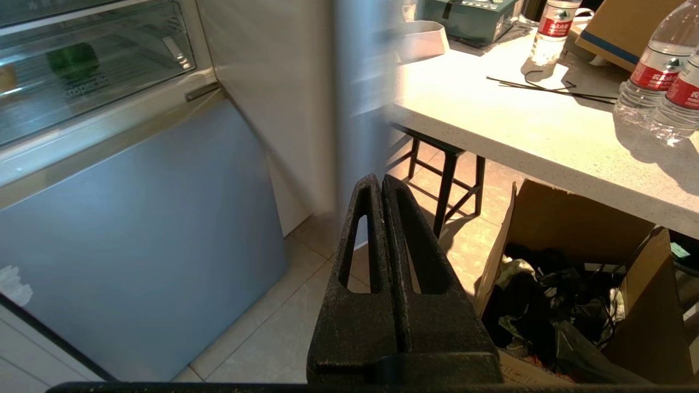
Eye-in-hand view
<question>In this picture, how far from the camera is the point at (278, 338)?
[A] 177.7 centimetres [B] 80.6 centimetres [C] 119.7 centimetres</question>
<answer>C</answer>
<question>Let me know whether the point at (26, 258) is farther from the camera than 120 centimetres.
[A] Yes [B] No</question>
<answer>B</answer>
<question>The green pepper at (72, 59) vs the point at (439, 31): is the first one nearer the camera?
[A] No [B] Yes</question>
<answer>B</answer>
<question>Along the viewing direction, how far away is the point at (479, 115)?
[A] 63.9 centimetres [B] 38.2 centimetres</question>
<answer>A</answer>
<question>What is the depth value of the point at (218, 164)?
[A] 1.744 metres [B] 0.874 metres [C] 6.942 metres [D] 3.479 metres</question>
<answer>B</answer>
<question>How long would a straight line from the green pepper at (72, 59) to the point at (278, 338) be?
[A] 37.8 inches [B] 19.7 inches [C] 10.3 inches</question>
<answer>A</answer>
